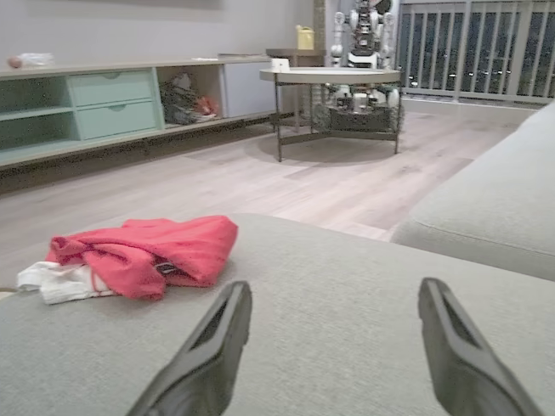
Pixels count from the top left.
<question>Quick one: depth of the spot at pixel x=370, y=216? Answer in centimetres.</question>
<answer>152.1 centimetres</answer>
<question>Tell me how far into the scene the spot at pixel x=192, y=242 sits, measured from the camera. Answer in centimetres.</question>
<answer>42.2 centimetres</answer>
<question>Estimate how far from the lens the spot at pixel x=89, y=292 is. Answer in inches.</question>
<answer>17.1 inches</answer>
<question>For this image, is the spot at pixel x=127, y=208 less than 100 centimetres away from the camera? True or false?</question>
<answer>False</answer>
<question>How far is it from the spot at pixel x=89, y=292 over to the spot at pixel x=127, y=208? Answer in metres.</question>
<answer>1.329 metres</answer>
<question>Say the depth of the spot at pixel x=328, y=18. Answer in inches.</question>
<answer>128.2 inches</answer>
